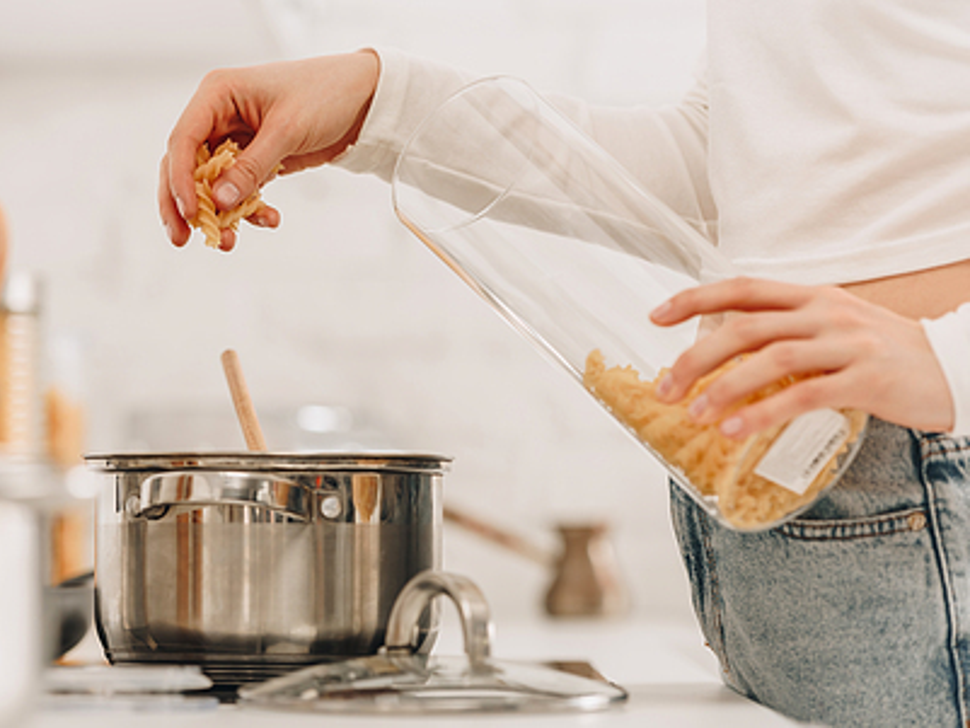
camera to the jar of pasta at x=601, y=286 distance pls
0.970 metres
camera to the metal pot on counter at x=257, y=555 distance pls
0.965 metres
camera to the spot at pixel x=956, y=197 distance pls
1.066 metres
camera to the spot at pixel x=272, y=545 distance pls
0.966 metres
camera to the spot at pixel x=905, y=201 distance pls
1.081 metres
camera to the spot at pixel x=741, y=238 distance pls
1.147 metres
